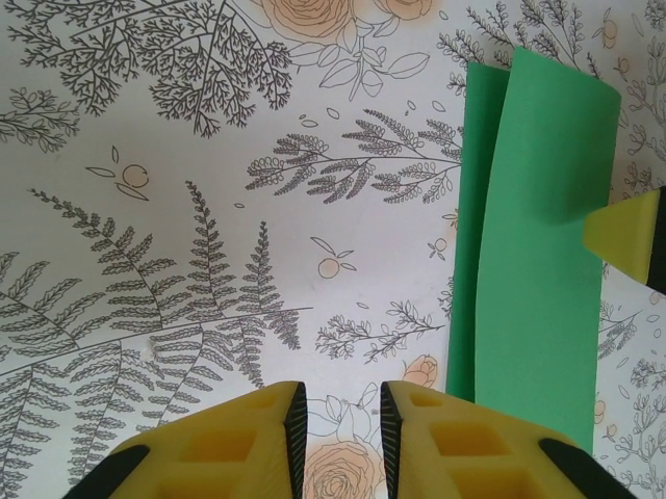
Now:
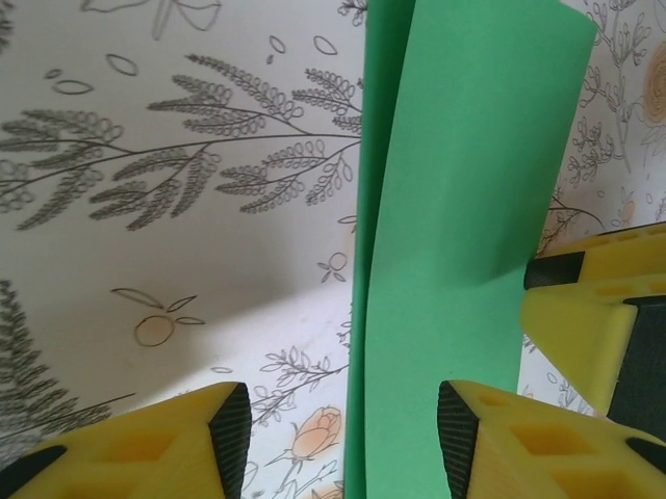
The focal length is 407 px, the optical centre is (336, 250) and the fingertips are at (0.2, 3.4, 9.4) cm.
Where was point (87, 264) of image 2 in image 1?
[301, 219]
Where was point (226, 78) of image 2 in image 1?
[382, 122]
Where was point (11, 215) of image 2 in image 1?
[272, 186]
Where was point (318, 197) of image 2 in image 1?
[430, 198]
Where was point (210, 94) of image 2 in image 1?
[373, 130]
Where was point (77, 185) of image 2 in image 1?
[303, 174]
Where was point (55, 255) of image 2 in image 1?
[287, 211]
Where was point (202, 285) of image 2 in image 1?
[357, 244]
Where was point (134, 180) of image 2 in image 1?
[330, 175]
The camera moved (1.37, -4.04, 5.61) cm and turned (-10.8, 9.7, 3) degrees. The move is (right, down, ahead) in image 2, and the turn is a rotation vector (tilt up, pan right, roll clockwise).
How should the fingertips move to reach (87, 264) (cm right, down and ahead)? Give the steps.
Same point in image 1: (301, 219)
Lens distortion: small
Corrected for the turn = (301, 219) rotated by (10.8, -9.7, -3) degrees = (224, 141)
Disparity in x = 224 − 87 = 137 px
Pixels from centre = 224 − 336 = -112 px
Depth = (focal length × move right − pixels from centre × move ahead) ÷ disparity = (407 × 1.37 − (-112) × 5.61) ÷ 137 = (557.59 − (-628.32)) ÷ 137 = 1185.91 ÷ 137 = 8.7 cm
Right of the camera = (x − centre x) × depth ÷ focal length = (87 − 336) × 8.7 ÷ 407 = -5.3 cm
Down from the camera = (y − centre y) × depth ÷ focal length = (264 − 250) × 8.7 ÷ 407 = 0.3 cm
From the fingertips = (right, down, depth) − fingertips = (-5.3, 0.3, 8.7) − (0.2, 3.4, 9.4) = (-5.5, -3.1, -0.7) cm
Between the fingers? no
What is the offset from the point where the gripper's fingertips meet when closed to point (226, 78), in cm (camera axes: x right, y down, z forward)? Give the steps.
Same point in image 1: (382, 122)
Lens distortion: small
Corrected for the turn = (382, 122) rotated by (10.8, -9.7, -3) degrees = (304, 31)
Disparity in x = 304 − 226 = 78 px
Pixels from centre = 304 − 336 = -32 px
Depth = (focal length × move right − pixels from centre × move ahead) ÷ disparity = (407 × 1.37 − (-32) × 5.61) ÷ 78 = (557.59 − (-179.52)) ÷ 78 = 737.11 ÷ 78 = 9.5 cm
Right of the camera = (x − centre x) × depth ÷ focal length = (226 − 336) × 9.5 ÷ 407 = -2.6 cm
Down from the camera = (y − centre y) × depth ÷ focal length = (78 − 250) × 9.5 ÷ 407 = -4.0 cm
From the fingertips = (right, down, depth) − fingertips = (-2.6, -4.0, 9.5) − (0.2, 3.4, 9.4) = (-2.8, -7.4, 0.1) cm
Between the fingers? no
